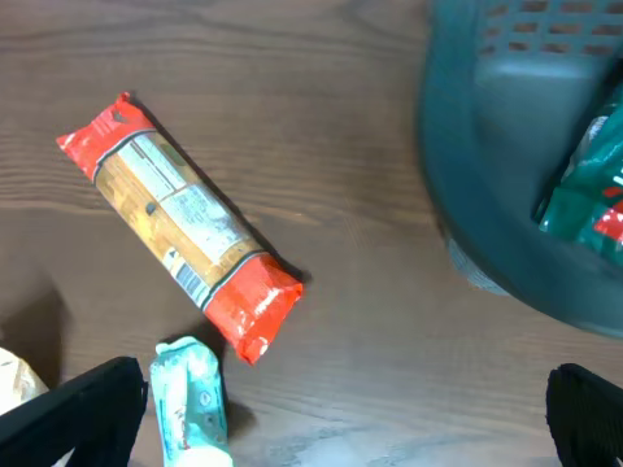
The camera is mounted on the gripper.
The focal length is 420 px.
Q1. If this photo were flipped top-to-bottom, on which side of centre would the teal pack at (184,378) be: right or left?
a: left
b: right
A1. a

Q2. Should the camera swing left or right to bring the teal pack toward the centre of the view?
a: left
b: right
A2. a

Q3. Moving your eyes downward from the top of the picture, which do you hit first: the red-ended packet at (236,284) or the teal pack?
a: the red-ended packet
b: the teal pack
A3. a

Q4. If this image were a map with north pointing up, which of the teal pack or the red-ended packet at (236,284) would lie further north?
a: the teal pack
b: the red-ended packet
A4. b

